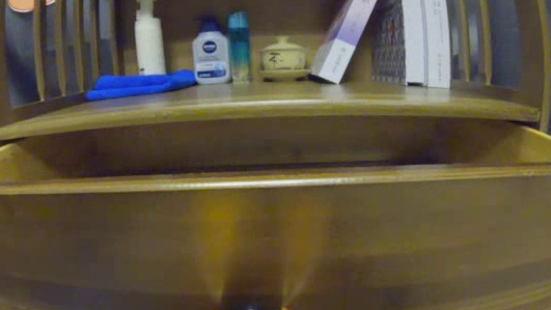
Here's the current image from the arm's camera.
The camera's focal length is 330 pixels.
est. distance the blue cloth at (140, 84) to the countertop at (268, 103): 28.3cm
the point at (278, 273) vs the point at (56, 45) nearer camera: The point at (278, 273)
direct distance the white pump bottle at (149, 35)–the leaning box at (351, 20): 32.2cm
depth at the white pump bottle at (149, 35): 49.8cm
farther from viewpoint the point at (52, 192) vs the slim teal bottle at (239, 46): The slim teal bottle at (239, 46)
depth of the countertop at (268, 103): 26.3cm
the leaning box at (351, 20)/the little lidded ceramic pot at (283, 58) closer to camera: The leaning box
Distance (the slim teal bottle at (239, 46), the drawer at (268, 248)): 49.0cm
